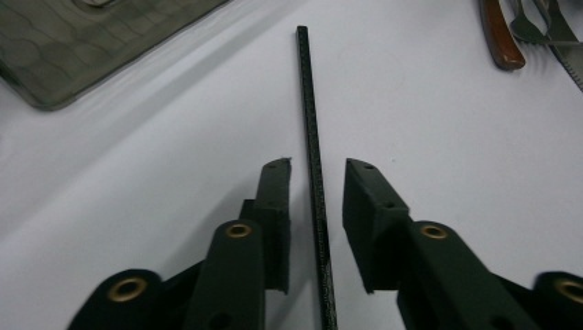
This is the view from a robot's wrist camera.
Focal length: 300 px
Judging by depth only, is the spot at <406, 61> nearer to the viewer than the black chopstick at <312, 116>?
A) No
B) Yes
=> A) No
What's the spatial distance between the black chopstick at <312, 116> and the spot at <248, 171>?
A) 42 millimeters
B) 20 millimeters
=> A) 42 millimeters
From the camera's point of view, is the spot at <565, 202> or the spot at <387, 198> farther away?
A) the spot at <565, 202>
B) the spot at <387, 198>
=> A) the spot at <565, 202>
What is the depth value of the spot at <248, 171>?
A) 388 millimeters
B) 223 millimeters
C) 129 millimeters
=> C) 129 millimeters
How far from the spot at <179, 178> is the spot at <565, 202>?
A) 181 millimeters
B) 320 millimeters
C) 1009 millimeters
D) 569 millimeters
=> A) 181 millimeters
